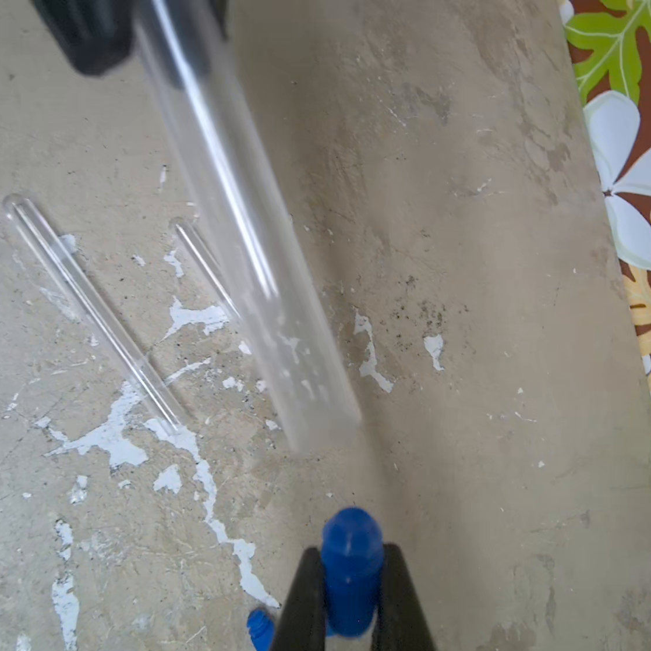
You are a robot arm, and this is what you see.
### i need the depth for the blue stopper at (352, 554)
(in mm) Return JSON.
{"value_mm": 83}

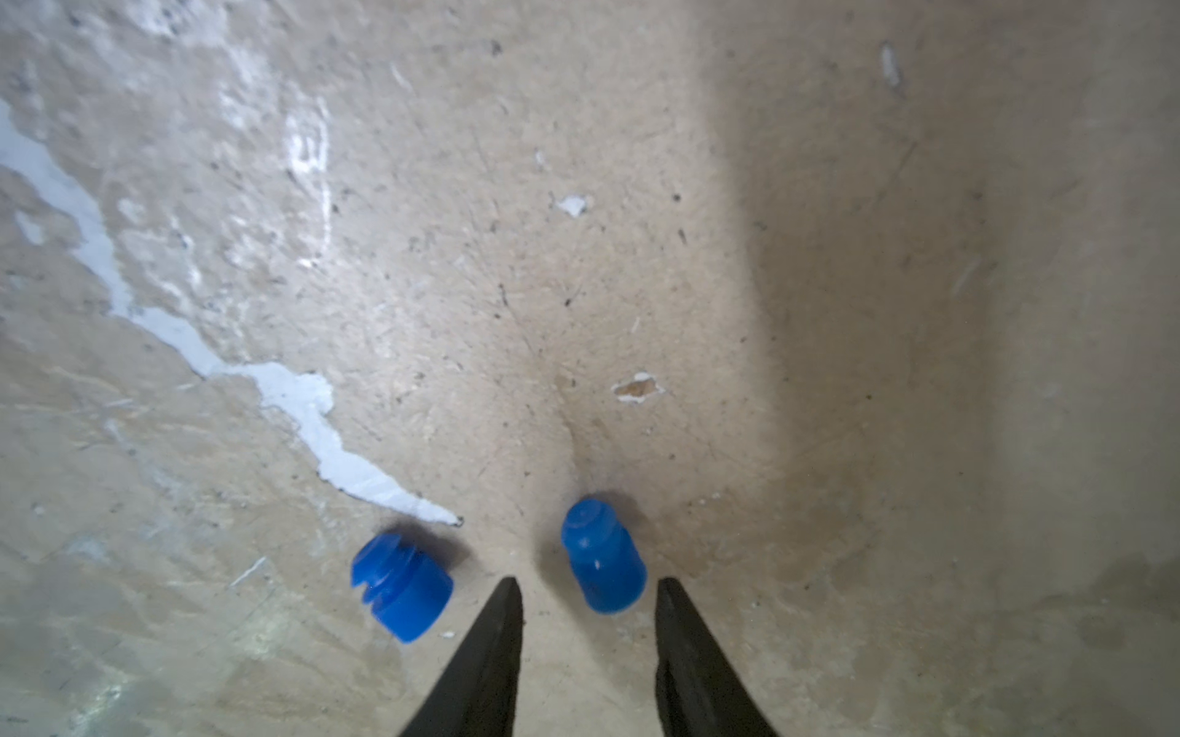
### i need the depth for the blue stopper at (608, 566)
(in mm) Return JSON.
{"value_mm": 92}

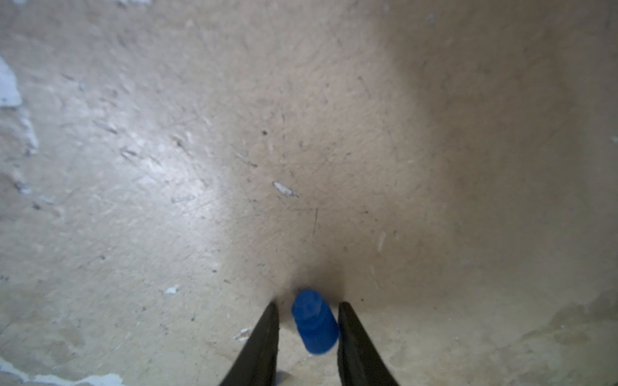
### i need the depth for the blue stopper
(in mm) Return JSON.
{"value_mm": 83}

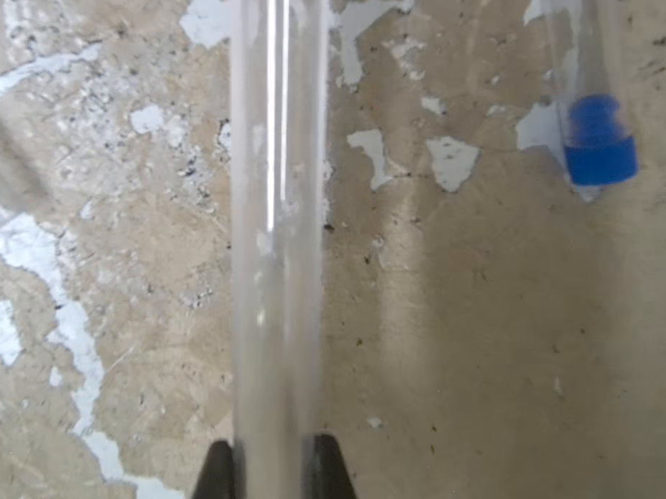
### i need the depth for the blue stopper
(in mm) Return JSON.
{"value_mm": 124}

